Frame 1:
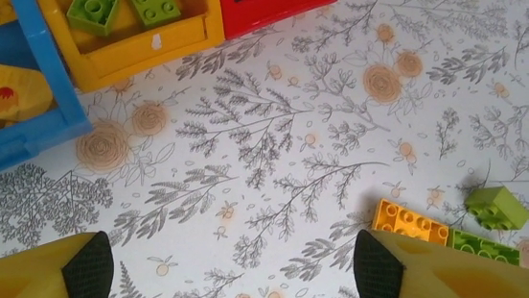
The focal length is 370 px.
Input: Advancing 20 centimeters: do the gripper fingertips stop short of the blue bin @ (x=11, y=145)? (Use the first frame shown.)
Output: no
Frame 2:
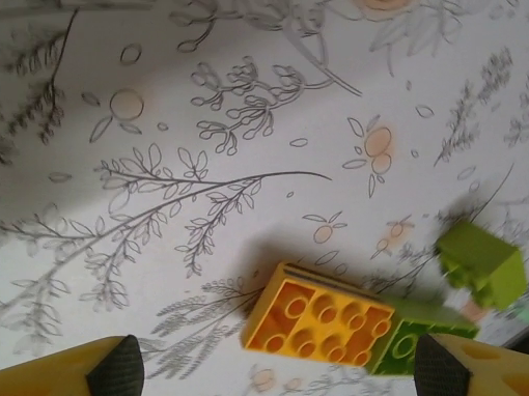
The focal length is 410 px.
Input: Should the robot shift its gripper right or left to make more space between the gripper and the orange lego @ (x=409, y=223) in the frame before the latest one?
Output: left
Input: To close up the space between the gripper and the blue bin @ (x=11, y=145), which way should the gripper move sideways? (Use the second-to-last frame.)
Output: left
